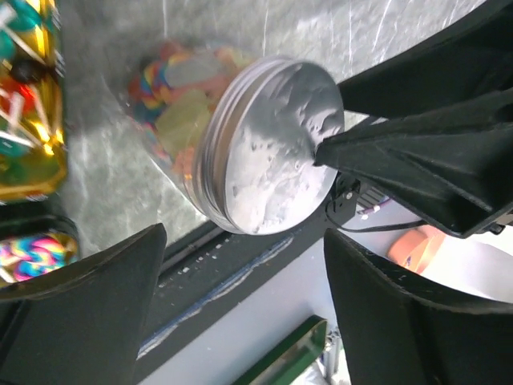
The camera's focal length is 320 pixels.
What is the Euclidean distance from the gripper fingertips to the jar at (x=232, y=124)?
The jar at (x=232, y=124) is located 0.052 m from the end effector's fingertips.

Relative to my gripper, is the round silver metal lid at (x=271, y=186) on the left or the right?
Aligning the TCP with the round silver metal lid at (x=271, y=186) requires a shift to the right.

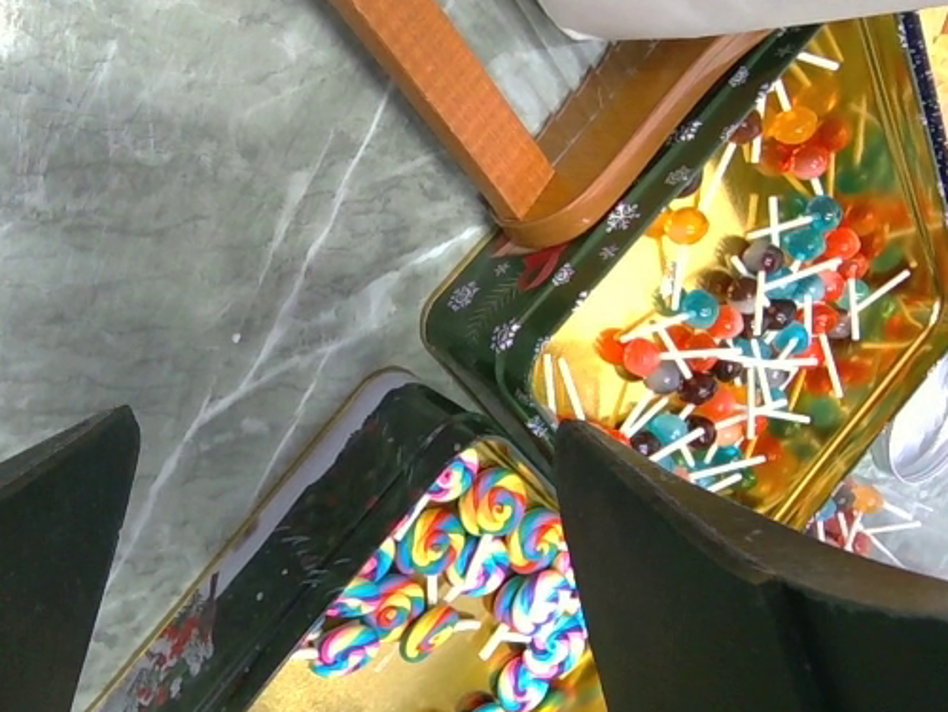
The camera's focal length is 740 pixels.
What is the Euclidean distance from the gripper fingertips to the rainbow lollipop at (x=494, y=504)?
The rainbow lollipop at (x=494, y=504) is located 0.131 m from the end effector's fingertips.

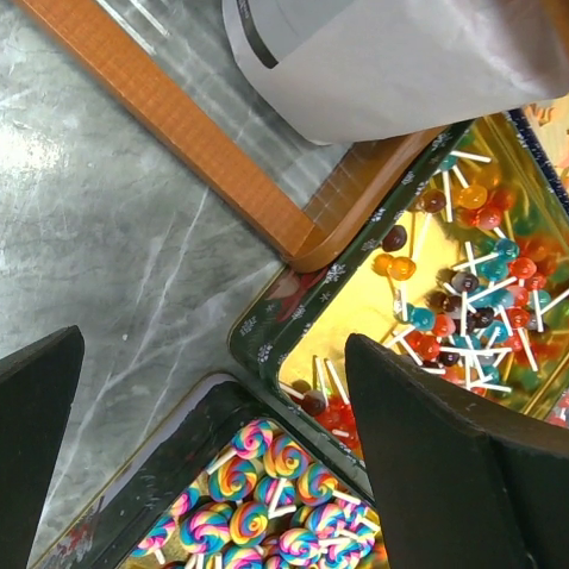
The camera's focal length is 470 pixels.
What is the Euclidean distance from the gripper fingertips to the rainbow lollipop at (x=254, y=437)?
The rainbow lollipop at (x=254, y=437) is located 0.120 m from the end effector's fingertips.

